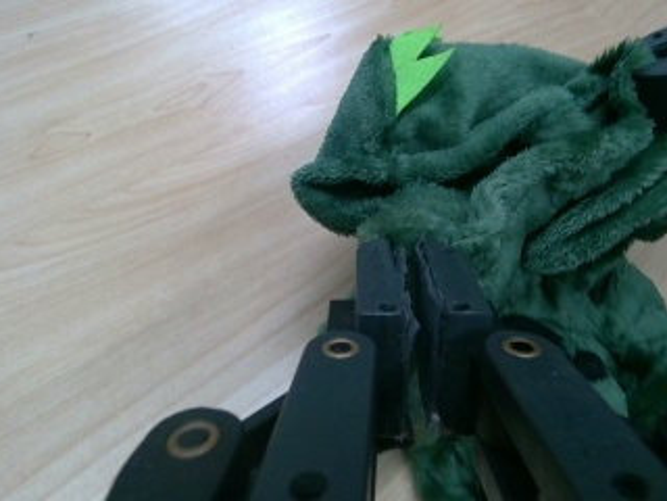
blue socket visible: N
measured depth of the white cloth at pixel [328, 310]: no white cloth in this image
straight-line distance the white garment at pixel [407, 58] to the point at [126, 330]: can't see any white garment
estimated depth of the cloth at pixel [499, 197]: 0.129 meters
